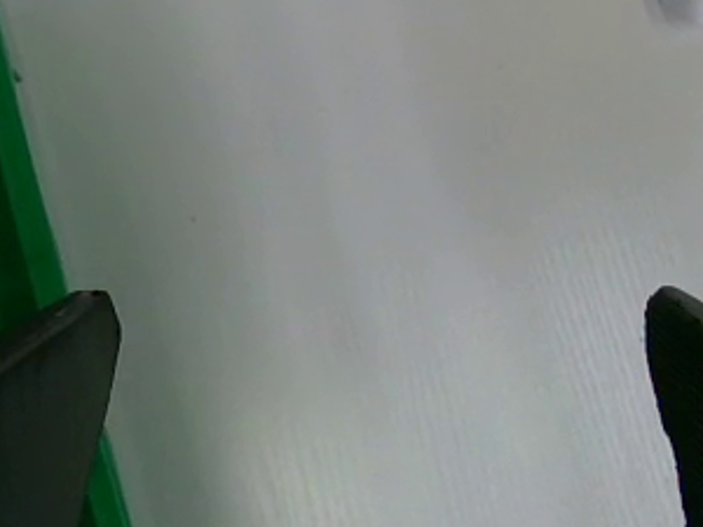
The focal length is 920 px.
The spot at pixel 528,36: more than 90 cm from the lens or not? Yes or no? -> no
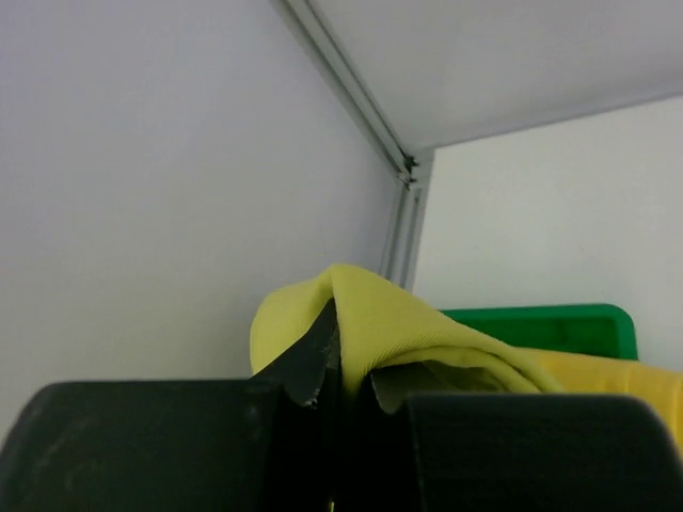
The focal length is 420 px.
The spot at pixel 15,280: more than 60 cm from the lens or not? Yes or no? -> no
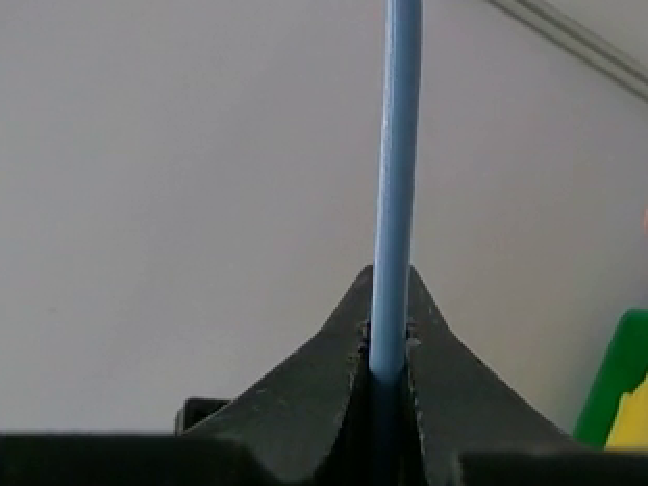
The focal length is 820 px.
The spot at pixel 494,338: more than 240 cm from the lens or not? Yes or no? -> no
